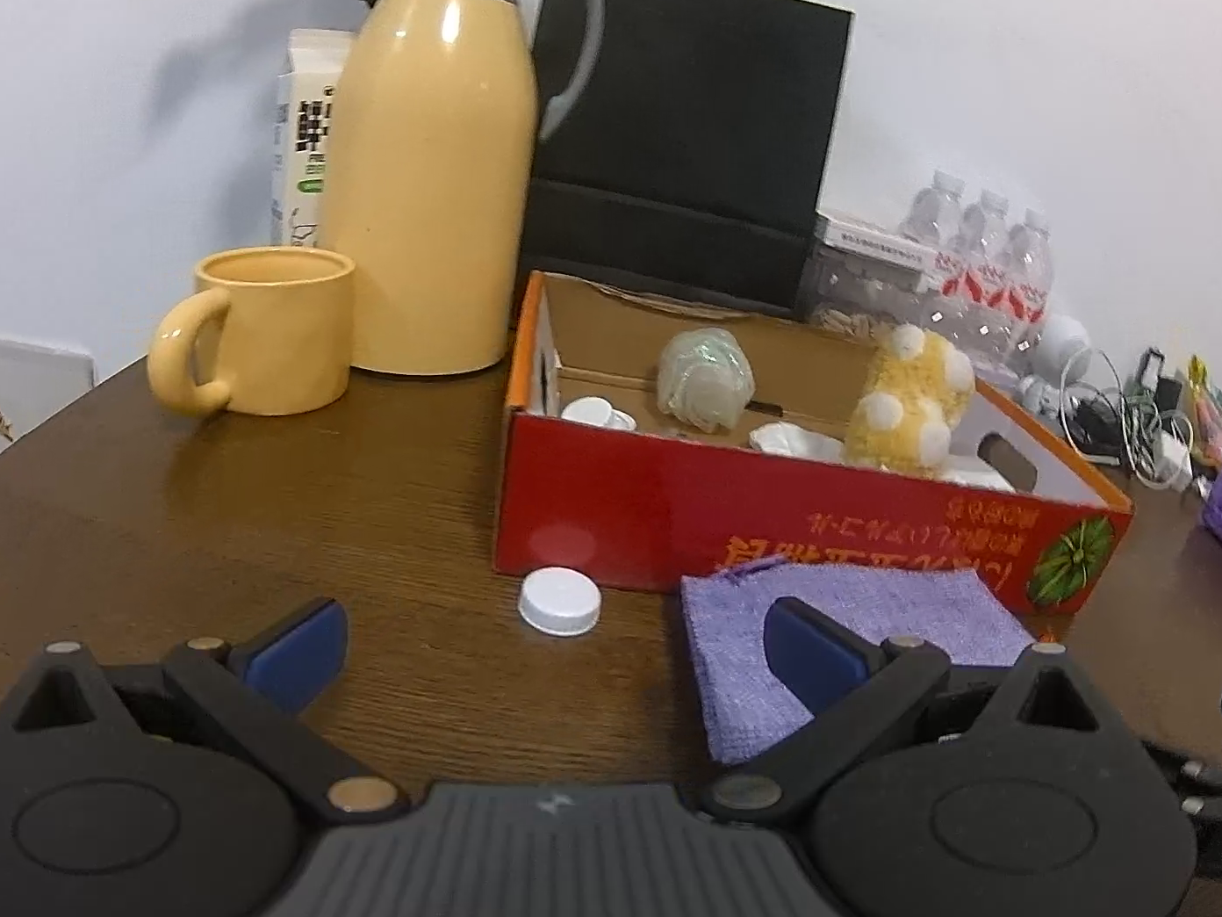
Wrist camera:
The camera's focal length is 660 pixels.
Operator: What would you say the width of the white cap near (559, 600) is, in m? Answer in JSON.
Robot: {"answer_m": 0.030}
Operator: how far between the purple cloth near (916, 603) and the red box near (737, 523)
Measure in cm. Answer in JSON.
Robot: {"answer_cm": 7.9}
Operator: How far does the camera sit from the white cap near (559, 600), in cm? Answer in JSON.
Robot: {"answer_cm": 22.9}
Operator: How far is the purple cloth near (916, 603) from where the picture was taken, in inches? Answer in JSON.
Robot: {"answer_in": 8.6}
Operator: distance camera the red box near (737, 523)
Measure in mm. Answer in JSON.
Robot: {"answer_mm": 235}
